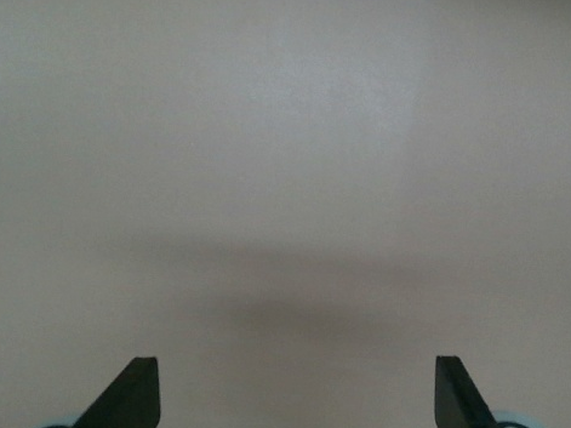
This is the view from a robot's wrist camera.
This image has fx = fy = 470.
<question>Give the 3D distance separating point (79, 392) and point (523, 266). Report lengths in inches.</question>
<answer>24.0 in</answer>
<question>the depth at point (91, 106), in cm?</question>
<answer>60.6 cm</answer>
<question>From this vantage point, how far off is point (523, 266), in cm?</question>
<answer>59.8 cm</answer>
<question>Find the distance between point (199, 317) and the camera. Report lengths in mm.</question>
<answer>632 mm</answer>
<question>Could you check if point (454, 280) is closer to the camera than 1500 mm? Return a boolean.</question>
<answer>true</answer>
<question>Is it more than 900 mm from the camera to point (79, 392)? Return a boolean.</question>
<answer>false</answer>
